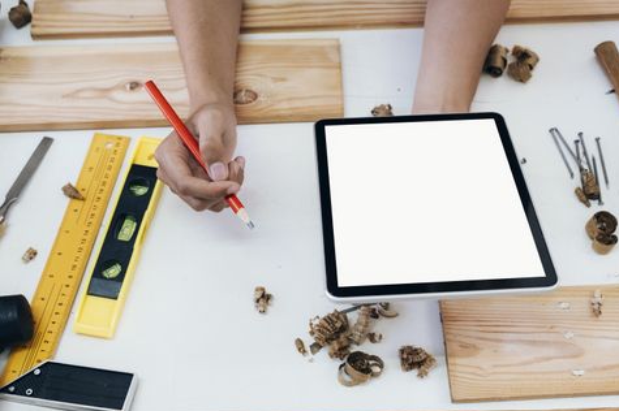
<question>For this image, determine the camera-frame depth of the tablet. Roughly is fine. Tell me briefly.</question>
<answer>Somewhere near 810 millimeters.</answer>
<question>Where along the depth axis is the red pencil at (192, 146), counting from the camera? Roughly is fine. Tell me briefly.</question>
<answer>Approximately 909 millimeters.</answer>
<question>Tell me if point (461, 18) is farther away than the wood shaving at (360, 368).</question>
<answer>yes</answer>
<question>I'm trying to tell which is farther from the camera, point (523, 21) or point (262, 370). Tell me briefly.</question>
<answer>Looks like point (523, 21).</answer>
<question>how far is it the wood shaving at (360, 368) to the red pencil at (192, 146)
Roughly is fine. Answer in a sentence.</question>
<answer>That's roughly 292 millimeters.</answer>
